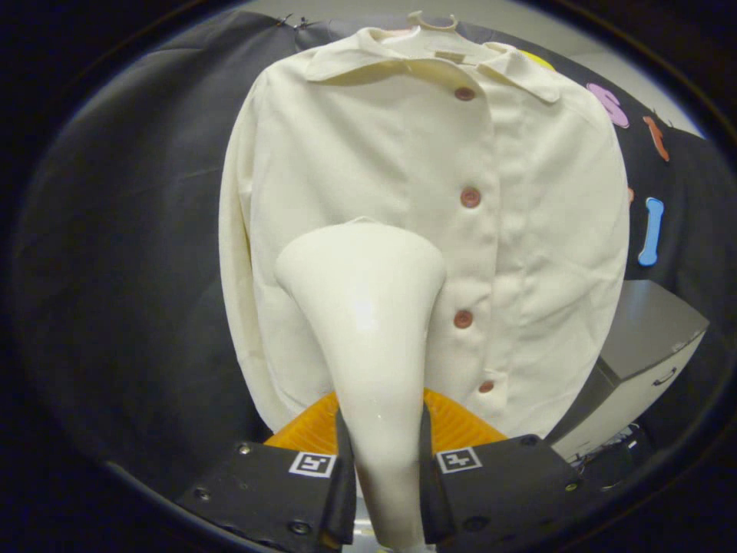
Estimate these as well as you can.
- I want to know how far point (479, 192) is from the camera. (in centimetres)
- Estimated at 15.6 cm.
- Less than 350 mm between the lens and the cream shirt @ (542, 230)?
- Yes.
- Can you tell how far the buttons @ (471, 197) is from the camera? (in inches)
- It's roughly 6.3 in from the lens.
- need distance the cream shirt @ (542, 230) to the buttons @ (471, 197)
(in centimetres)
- About 6.4 cm, straight-line.
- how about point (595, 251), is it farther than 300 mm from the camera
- No.
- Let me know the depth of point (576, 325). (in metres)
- About 0.167 m.
